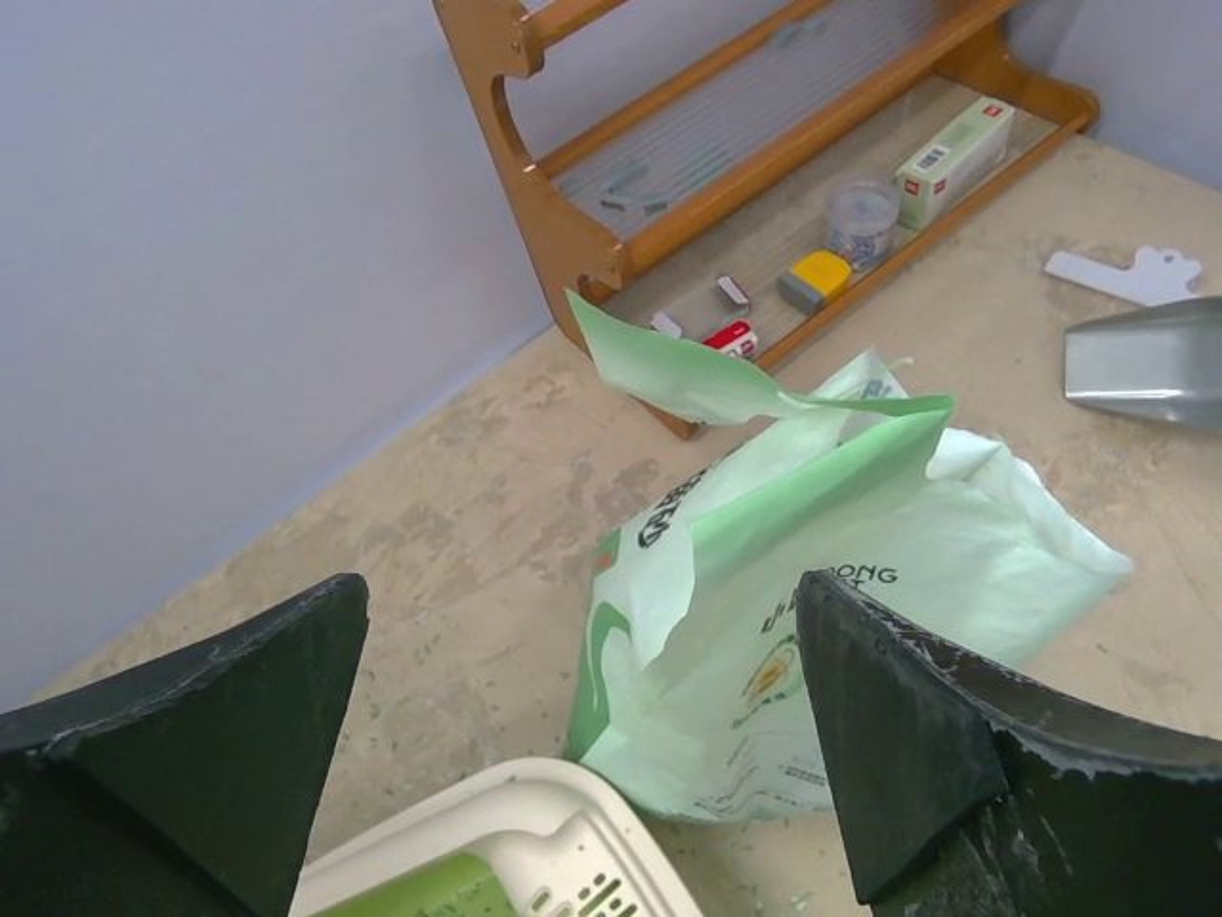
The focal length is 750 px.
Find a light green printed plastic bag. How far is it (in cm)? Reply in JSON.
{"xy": [860, 486], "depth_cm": 23.6}
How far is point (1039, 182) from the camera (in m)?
0.653
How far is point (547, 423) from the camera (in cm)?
63.1
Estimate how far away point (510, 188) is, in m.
0.547
